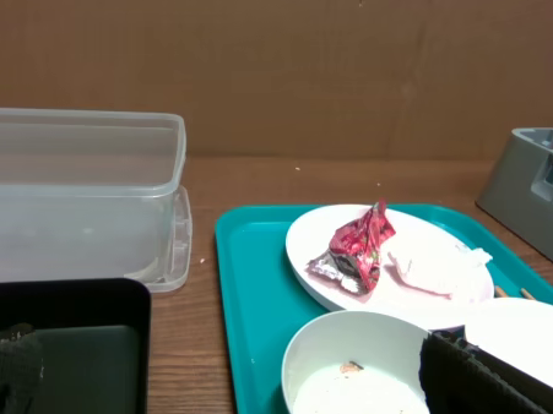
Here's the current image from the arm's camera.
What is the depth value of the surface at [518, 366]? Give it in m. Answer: approx. 0.293 metres
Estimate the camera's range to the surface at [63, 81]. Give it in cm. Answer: approx. 52.4 centimetres
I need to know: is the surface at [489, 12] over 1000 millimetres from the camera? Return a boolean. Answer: false
